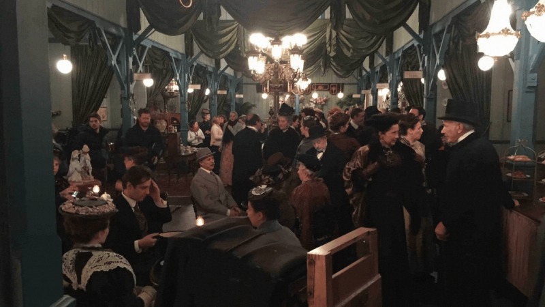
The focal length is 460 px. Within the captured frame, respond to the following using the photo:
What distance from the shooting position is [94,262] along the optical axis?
2.05 m

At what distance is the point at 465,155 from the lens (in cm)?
327

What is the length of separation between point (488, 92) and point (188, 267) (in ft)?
25.0

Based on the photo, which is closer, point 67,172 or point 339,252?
point 339,252

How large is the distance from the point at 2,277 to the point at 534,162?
16.8 feet

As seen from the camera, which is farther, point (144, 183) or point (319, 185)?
point (319, 185)

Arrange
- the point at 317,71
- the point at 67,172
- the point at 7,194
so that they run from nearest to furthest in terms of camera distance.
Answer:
the point at 7,194 → the point at 67,172 → the point at 317,71

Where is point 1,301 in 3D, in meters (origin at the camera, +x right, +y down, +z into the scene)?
(-1.02, 0.55, 1.73)

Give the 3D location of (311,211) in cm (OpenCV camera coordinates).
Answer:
(31, 46, 364)

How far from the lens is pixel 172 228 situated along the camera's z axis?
6051 mm

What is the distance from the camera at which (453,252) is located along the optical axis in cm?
344

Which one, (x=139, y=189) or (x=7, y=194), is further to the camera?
(x=139, y=189)

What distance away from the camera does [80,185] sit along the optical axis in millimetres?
5070

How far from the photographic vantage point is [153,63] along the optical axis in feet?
41.7

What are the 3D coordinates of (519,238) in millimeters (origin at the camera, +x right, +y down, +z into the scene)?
(2003, 688, 3730)

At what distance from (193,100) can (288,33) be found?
11.1 m

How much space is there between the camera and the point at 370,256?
2.25 metres

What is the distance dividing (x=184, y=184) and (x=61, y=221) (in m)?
6.18

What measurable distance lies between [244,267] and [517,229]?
2866 millimetres

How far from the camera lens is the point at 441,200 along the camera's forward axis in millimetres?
3510

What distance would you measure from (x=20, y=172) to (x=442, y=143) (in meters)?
4.66

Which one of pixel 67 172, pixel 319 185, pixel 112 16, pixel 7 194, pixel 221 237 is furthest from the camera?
pixel 112 16

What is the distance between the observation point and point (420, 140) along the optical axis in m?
5.62
